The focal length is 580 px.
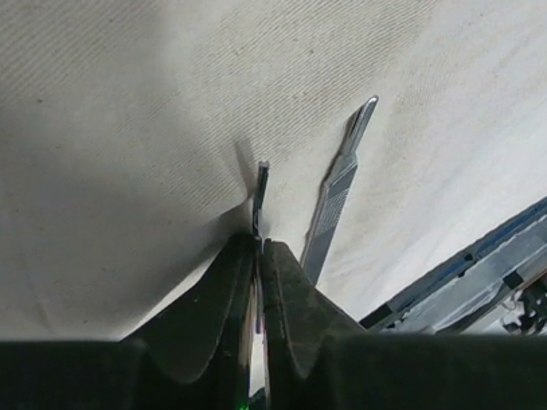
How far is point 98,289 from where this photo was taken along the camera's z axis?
0.12m

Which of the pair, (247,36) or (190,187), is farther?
(190,187)

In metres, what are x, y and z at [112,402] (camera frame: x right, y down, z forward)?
(-0.009, 0.011, 0.033)

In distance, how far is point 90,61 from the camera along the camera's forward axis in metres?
0.07

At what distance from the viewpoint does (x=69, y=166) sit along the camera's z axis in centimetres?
8.3

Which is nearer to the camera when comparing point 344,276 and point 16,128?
point 16,128

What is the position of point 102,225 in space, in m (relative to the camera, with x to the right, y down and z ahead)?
(-0.030, 0.003, 0.102)

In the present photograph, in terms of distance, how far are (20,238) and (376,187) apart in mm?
112

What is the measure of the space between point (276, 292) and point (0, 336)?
0.181 ft

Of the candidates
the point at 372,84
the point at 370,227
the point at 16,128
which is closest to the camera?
the point at 16,128

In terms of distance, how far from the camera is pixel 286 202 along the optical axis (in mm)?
145

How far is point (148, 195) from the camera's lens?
10.2 cm

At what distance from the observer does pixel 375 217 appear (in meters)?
0.20

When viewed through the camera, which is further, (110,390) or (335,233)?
(335,233)

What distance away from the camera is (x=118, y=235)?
108mm

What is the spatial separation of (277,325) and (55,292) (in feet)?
0.16

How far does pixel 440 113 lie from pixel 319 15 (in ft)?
0.26

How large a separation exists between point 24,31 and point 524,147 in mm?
243

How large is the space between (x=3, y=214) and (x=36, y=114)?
0.065 feet

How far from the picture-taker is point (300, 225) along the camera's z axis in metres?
0.16

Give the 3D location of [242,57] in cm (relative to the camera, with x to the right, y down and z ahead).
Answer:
(-0.5, -2.2, 8.7)

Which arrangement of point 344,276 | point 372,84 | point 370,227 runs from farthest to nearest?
point 344,276
point 370,227
point 372,84

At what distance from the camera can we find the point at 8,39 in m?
0.06
